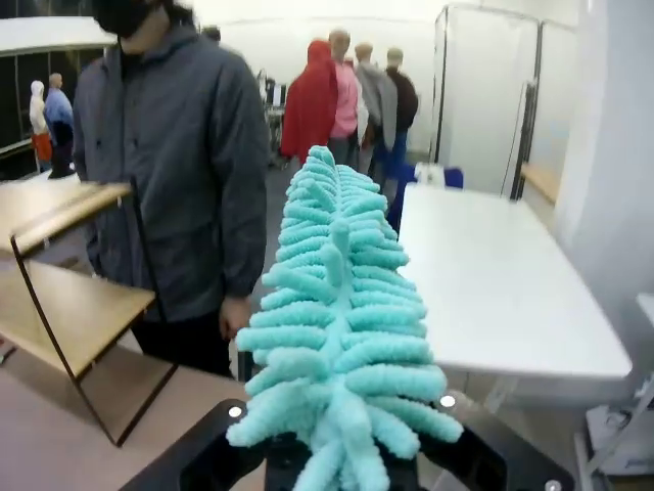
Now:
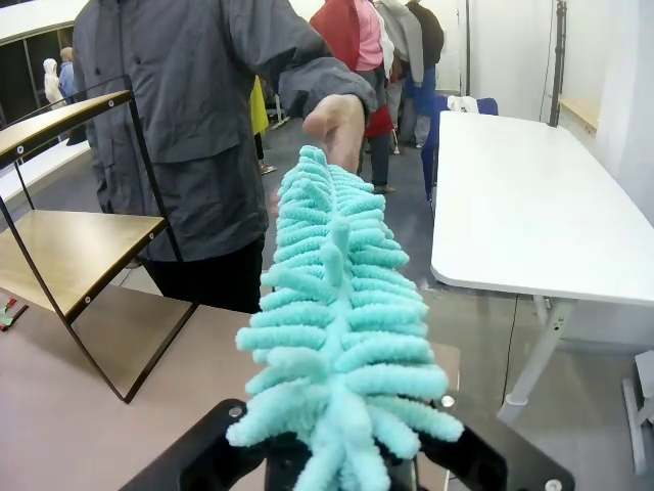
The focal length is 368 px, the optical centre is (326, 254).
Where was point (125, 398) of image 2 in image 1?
[116, 442]
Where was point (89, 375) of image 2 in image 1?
[82, 420]
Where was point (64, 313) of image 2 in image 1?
[75, 374]
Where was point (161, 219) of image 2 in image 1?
[153, 294]
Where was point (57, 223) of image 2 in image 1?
[55, 280]
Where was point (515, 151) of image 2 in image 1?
[472, 230]
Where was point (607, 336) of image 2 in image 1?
[557, 396]
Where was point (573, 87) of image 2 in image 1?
[537, 157]
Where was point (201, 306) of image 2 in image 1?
[181, 366]
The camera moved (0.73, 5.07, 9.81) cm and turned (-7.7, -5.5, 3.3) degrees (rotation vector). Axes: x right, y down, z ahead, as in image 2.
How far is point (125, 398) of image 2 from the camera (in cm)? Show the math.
In image 1: (116, 442)
Lens distortion: too large to triangulate
Depth: about 40.7 cm
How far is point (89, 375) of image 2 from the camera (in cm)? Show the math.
In image 1: (82, 420)
Lens distortion: too large to triangulate
Depth: about 44.4 cm
